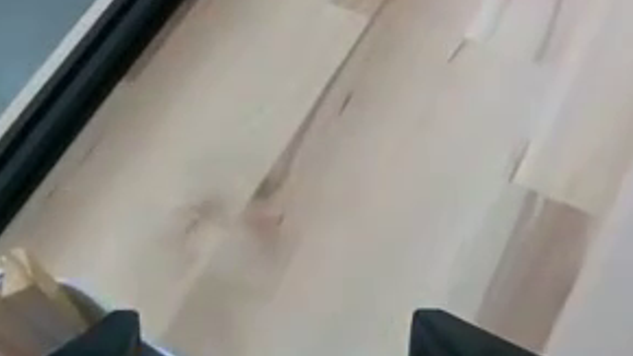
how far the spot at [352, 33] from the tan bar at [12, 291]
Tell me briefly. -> Just about 22.3 centimeters.
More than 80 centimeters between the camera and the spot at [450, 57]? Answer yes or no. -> No.
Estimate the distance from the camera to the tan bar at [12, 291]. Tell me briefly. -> Approximately 18.3 centimeters.
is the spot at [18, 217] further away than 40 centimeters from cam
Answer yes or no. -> No.
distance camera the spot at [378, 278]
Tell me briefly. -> Maybe 29.1 centimeters.
